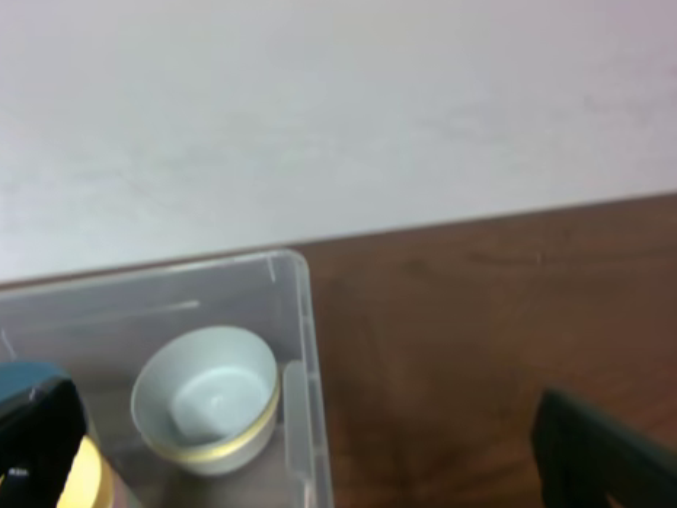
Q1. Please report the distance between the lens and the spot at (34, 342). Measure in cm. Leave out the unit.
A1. 41.4

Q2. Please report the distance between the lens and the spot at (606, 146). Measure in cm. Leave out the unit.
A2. 59.3

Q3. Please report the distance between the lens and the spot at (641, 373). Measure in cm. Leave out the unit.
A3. 43.5

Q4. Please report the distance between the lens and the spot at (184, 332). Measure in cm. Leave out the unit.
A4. 43.0

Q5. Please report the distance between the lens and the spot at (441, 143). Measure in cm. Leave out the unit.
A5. 56.5

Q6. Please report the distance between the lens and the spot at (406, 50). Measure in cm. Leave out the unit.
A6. 49.4

